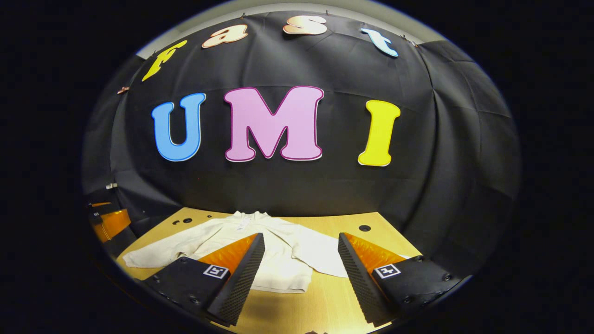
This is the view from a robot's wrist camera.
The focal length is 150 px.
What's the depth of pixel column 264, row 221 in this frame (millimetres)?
I'd say 479 millimetres.
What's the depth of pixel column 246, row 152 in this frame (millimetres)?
I'd say 469 millimetres.
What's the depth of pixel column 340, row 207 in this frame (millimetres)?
I'd say 568 millimetres.
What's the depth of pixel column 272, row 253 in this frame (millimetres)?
I'd say 324 millimetres.
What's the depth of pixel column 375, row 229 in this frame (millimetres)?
I'd say 405 millimetres.
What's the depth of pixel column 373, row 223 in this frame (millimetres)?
I'd say 440 millimetres.
